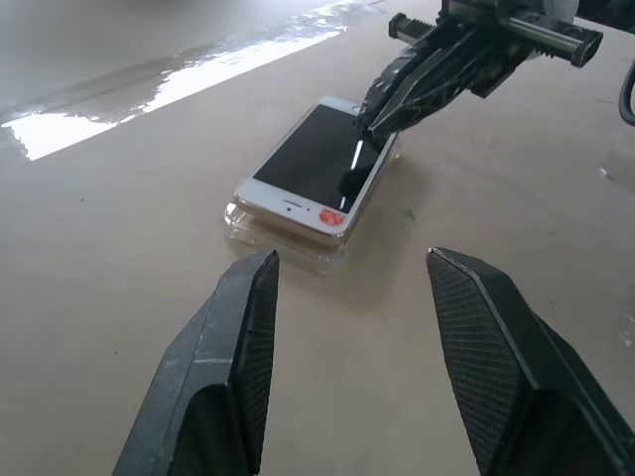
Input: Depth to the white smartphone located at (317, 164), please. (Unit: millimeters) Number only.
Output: 201
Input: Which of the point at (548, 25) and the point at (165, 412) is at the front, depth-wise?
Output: point at (165, 412)
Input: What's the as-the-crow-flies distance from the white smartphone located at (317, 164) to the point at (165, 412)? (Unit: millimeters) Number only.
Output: 159
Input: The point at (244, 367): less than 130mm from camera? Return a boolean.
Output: True
